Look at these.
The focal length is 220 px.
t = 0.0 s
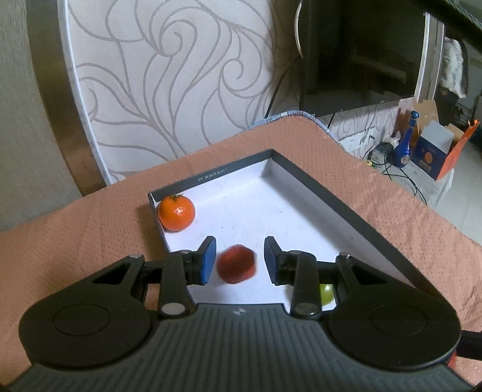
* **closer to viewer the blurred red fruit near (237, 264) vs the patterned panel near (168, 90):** The blurred red fruit.
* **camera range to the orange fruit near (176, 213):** 9.1 in.
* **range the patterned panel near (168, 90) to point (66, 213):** 11.5 in.
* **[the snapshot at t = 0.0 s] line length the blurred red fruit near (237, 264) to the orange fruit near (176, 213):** 4.2 in.
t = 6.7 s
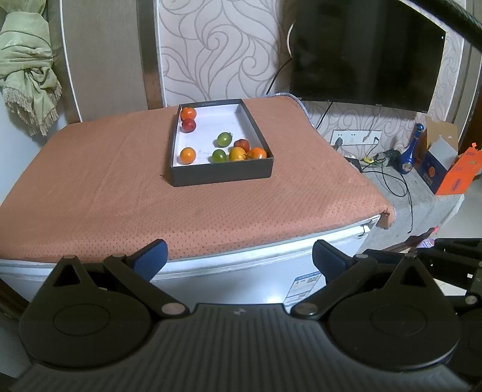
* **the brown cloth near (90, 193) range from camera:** 13.8 in.
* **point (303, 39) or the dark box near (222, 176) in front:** The dark box near (222, 176).
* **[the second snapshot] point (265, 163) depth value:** 14.7 in.
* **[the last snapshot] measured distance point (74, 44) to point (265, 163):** 29.2 in.
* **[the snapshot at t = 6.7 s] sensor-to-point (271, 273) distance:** 14.3 in.
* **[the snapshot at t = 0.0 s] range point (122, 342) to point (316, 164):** 13.9 in.
